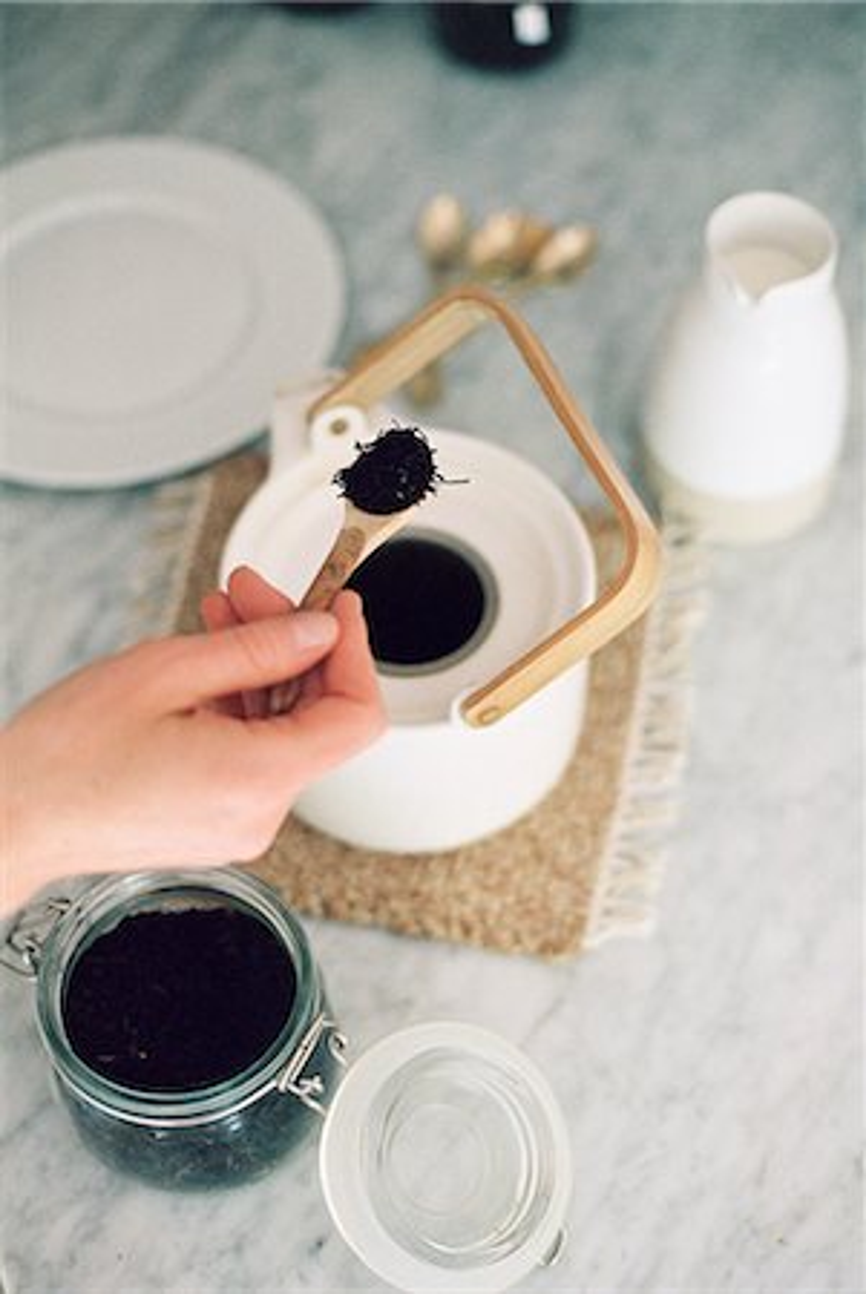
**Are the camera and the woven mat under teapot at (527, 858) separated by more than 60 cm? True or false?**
true

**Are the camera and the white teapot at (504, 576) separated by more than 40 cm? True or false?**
true

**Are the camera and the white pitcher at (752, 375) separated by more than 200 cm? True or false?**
false

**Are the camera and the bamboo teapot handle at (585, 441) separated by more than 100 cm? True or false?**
false

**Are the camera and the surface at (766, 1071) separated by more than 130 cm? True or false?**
false

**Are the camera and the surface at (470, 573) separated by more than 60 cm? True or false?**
true

